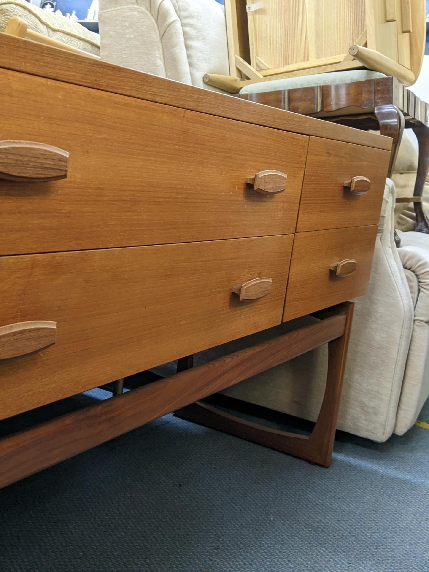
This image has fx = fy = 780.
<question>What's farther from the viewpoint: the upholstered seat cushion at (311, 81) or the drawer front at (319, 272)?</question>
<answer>The farther one is the upholstered seat cushion.</answer>
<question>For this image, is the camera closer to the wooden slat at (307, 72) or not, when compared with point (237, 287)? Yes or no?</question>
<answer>No</answer>
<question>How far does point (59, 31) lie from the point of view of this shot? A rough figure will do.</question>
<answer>Around 2.2 metres.</answer>
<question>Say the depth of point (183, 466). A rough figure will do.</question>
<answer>Roughly 2.0 metres.</answer>
